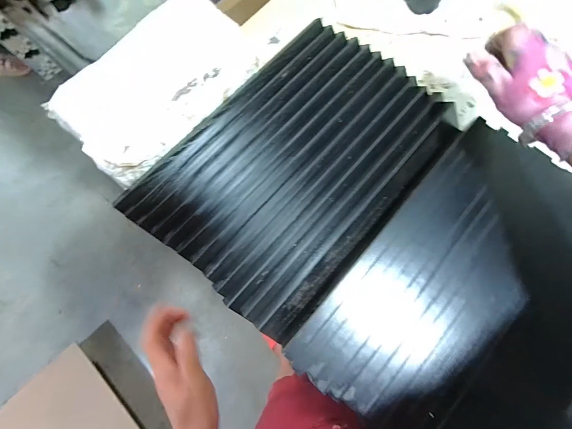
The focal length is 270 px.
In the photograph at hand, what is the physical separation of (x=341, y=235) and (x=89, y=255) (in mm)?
1401

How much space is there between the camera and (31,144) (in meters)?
1.415

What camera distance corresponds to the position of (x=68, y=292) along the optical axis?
1.282 metres

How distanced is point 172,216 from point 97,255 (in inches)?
48.66

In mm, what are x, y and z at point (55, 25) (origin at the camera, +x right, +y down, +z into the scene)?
(-795, -651, 940)

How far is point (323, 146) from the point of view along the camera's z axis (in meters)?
0.362

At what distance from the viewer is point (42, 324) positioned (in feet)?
4.198

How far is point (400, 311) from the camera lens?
31.3 centimetres

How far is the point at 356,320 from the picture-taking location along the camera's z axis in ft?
1.012

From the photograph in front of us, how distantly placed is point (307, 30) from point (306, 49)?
4.0cm

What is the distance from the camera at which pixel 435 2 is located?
0.440 m

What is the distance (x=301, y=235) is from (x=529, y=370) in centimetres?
37.9

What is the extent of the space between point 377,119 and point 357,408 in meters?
0.347

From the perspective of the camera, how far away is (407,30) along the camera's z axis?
0.454 m

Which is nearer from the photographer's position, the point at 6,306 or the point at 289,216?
the point at 289,216

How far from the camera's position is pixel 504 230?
1.084 feet

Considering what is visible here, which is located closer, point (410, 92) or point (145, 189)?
point (145, 189)

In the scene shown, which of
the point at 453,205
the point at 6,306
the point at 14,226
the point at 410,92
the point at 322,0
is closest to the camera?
the point at 453,205

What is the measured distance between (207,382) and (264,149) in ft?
0.905

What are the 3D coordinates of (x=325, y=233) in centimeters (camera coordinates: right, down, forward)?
(4.9, 2.4, 33.5)

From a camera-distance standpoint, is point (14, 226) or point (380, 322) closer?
point (380, 322)

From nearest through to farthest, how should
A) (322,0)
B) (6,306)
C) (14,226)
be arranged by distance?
(322,0) → (6,306) → (14,226)

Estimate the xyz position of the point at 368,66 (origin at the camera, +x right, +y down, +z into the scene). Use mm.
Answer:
(117, -211, 387)
